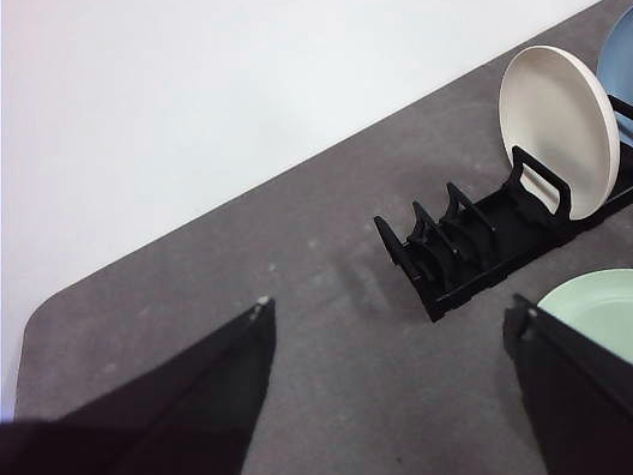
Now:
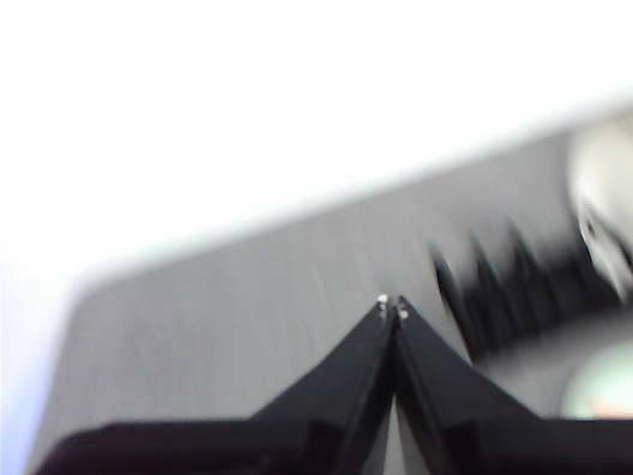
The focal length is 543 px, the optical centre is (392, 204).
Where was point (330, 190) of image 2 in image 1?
[268, 164]
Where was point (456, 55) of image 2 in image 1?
[368, 7]
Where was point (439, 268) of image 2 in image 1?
[382, 222]
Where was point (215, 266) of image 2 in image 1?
[165, 261]
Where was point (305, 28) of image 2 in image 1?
[206, 2]
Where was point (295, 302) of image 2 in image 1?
[250, 281]
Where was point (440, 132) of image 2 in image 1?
[368, 88]
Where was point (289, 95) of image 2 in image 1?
[205, 75]
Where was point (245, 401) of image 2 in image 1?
hidden
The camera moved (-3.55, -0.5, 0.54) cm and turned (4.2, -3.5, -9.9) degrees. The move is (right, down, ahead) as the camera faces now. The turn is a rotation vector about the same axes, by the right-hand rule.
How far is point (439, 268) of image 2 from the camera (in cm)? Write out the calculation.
Same point in image 1: (382, 222)
Lens distortion: small
Without the rotation = (382, 222) rotated by (-4.2, 3.5, 9.9) degrees = (409, 263)
Shift in x = 409 − 439 = -30 px
Pixels from centre = 409 − 392 = 17 px
Depth = (focal length × move right − pixels from centre × move ahead) / shift = (543 × (-3.55) − 17 × 0.54) / (-30) = (-1927.65 − 9.18) / (-30) = -1936.83 / (-30) = 64.6 cm
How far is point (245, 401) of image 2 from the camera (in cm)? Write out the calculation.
Same point in image 1: hidden, so can't triangulate
Depth by eye ≈ 63.3 cm
